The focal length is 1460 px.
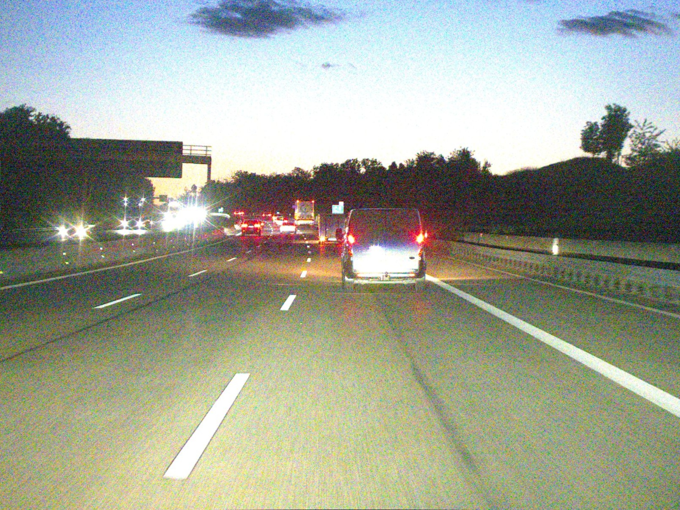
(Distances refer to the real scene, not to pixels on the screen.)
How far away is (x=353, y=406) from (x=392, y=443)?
2.16m

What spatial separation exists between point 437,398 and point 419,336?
23.6 feet

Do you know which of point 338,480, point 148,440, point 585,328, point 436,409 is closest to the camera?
point 338,480

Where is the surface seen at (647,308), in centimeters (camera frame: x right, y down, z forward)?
(577, 100, 2728)

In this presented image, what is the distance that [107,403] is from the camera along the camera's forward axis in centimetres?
1281

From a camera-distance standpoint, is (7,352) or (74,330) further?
(74,330)

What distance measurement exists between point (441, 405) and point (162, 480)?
165 inches

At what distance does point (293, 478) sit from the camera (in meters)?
9.04

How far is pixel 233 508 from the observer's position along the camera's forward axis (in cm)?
806

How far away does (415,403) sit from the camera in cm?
1292

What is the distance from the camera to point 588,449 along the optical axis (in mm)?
10172

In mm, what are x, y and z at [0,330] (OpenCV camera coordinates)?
(-4975, 1106, 21350)

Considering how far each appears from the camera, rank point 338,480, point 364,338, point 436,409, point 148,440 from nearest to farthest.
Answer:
point 338,480 < point 148,440 < point 436,409 < point 364,338

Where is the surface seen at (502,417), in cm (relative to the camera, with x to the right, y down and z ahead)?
(132, 131, 1188)

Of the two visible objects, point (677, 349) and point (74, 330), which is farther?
point (74, 330)

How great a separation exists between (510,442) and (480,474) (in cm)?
132

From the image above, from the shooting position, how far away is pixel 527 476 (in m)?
9.09

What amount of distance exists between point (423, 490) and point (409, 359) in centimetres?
841

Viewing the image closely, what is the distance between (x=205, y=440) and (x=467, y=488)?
2.69 metres

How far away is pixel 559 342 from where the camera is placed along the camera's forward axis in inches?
763

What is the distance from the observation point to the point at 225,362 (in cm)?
1663

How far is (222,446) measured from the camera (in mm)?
10289
